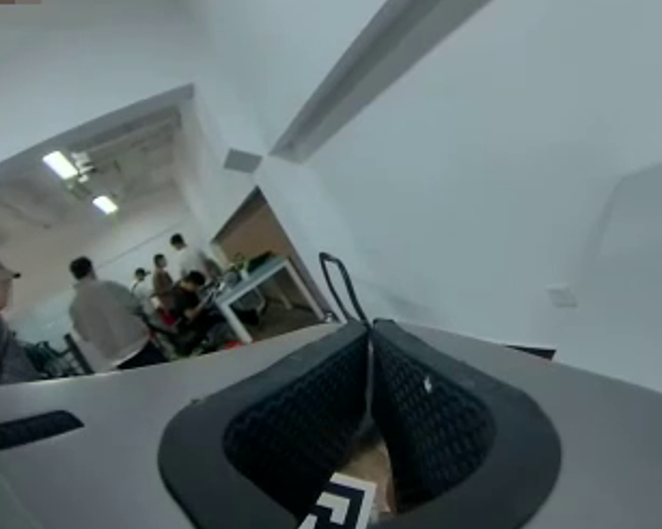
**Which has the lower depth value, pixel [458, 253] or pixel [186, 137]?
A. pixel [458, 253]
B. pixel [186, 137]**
A

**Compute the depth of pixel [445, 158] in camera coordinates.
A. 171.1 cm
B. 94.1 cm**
B

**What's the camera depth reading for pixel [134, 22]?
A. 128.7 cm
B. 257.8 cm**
A

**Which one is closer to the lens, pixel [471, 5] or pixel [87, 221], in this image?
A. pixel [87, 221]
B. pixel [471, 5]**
B

